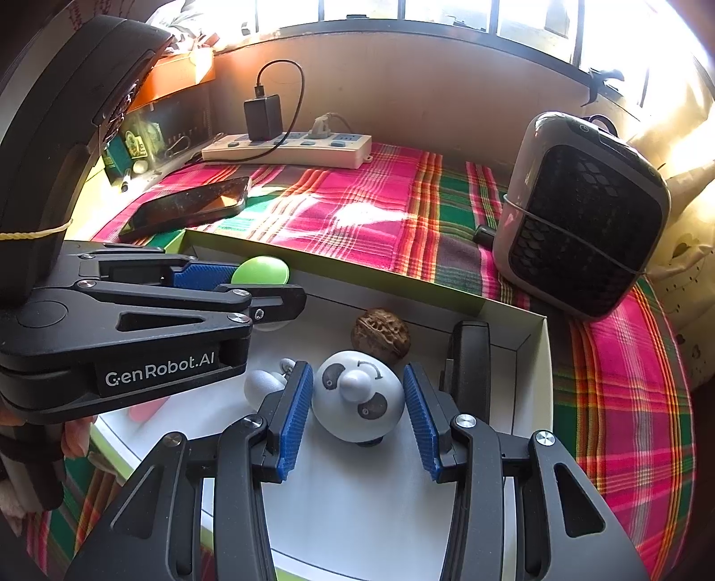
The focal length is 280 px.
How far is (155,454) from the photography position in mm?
53

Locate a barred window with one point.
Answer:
[447, 17]

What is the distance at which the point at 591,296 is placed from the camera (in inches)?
5.33

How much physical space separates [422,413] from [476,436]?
0.072ft

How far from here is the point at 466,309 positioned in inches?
5.36

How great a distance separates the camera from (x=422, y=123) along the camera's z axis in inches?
14.28

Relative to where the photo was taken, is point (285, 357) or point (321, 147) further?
point (321, 147)

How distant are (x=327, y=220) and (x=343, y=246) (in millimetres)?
34

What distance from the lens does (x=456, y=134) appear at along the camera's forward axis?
355 millimetres

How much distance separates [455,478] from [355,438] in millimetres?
56

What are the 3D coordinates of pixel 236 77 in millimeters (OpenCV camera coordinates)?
(-238, -443, 377)

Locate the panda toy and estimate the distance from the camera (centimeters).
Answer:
(357,395), 11.1 centimeters

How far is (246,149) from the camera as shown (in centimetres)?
31.8

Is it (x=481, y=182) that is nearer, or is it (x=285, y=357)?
(x=285, y=357)

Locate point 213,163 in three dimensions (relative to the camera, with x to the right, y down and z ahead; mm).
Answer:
(-217, -209, 344)

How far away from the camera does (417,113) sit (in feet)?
1.163

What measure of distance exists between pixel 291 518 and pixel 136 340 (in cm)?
10.1

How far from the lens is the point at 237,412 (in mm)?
124
